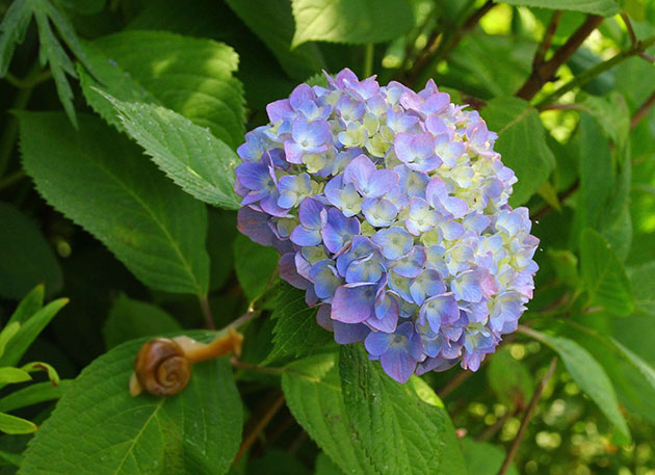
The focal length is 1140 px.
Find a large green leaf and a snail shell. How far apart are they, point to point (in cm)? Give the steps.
Large green leaf: pixel (119, 200), depth ≈ 59.7 cm
Snail shell: pixel (162, 367), depth ≈ 53.9 cm
Offset in the image plane ≈ 8.7 cm
Depth offset = 59.7 - 53.9 = 5.8 cm
Straight-line distance = √(offset in the image plane² + depth offset²) = √(8.7² + 5.8²) = 10.5 cm
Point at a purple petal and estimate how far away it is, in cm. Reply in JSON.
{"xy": [354, 304], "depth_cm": 43.8}
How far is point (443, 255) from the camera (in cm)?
44.6
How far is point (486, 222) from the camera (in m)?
0.466
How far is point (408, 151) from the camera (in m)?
0.456
